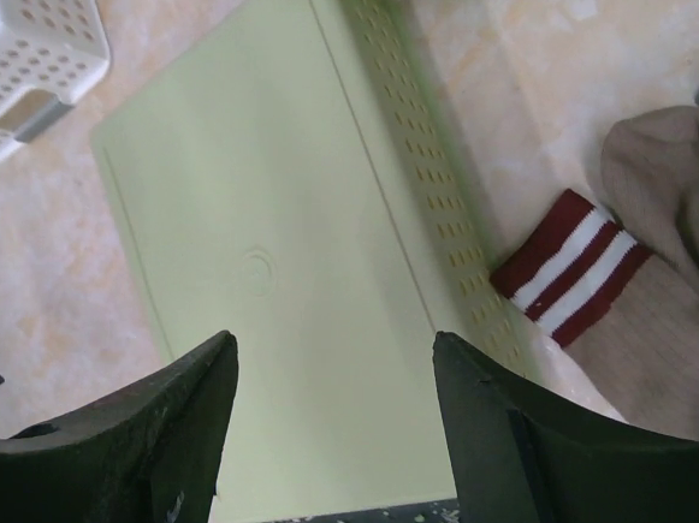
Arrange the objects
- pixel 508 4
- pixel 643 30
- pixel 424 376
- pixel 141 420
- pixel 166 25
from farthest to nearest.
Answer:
1. pixel 166 25
2. pixel 508 4
3. pixel 643 30
4. pixel 424 376
5. pixel 141 420

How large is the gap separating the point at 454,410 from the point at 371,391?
10.9 centimetres

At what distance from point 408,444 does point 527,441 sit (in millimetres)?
155

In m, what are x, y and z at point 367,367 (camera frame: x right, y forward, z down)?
(0.009, 0.226, 0.051)

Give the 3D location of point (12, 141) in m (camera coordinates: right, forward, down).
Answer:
(-0.338, 0.472, -0.121)

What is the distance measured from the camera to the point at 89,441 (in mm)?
65

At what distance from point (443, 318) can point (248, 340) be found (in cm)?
11.0

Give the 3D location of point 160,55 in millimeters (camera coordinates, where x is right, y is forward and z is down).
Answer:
(-153, 384, -167)

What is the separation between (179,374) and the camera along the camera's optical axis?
0.102 meters

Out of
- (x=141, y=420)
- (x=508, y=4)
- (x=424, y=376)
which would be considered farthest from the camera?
(x=508, y=4)

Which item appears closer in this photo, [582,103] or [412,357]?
[412,357]

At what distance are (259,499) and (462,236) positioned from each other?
0.186m

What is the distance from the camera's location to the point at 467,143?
280 millimetres

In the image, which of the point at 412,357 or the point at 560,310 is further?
the point at 560,310

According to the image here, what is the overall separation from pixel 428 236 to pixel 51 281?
428mm

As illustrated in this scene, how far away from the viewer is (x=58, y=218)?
460 millimetres

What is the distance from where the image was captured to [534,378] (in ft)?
0.889

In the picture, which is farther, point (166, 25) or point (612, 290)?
point (166, 25)

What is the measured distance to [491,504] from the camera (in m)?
0.093

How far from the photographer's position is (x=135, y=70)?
1.306ft

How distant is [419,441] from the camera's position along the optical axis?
0.714ft

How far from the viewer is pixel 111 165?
29.6 cm

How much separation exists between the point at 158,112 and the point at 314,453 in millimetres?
211
